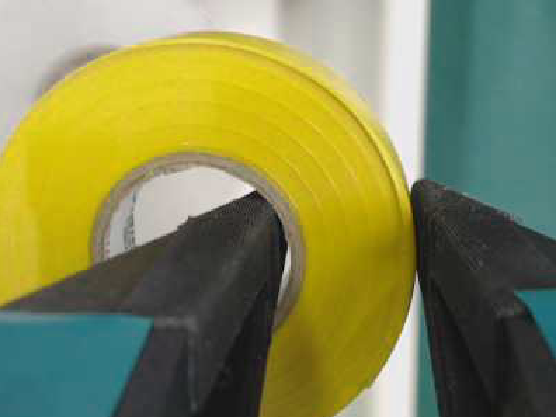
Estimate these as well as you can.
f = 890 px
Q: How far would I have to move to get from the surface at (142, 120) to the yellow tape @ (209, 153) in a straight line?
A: 11 mm.
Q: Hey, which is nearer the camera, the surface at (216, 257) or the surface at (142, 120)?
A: The surface at (216, 257).
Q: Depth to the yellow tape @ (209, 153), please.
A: 134 mm.
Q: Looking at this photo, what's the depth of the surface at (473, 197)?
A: 240 mm.
